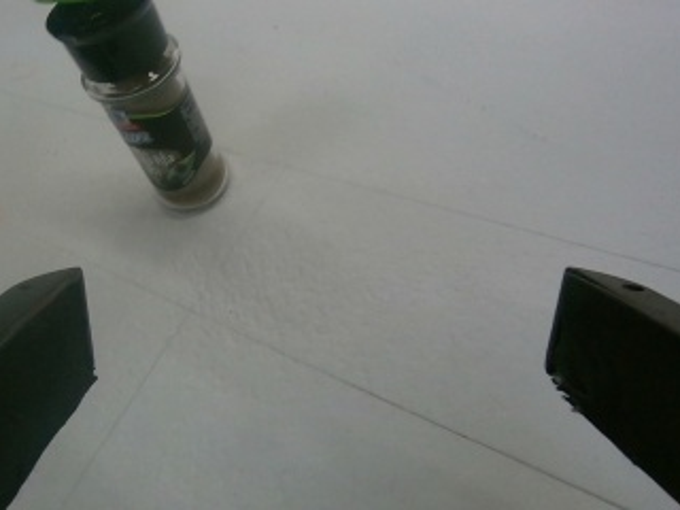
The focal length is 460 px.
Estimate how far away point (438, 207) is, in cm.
21.6
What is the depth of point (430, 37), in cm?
28.7
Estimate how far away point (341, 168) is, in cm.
24.1
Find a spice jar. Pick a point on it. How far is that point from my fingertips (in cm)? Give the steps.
Where the fingertips would meet: at (312, 281), depth ≈ 11.2 cm
Spice jar: at (124, 52), depth ≈ 16.5 cm
Forward = object depth - fingertip depth = 16.5 - 11.2 = 5.3 cm
Right of the fingertips ≈ -6.3 cm
Down from the fingertips ≈ -7.9 cm
Total distance = sqrt(forward^2 + right^2 + down^2) = sqrt(5.3^2 + (-6.3)^2 + (-7.9)^2) = 11.4 cm
